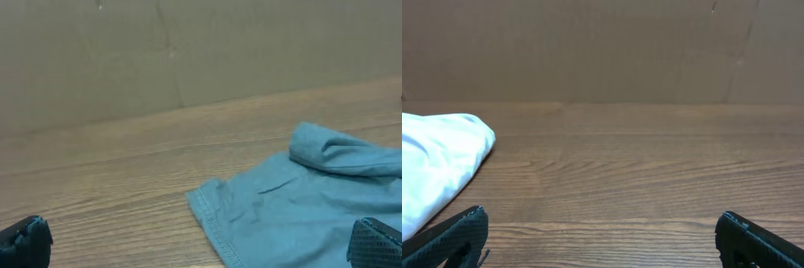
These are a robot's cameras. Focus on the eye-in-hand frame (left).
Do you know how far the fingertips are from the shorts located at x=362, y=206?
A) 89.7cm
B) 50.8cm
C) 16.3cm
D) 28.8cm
D
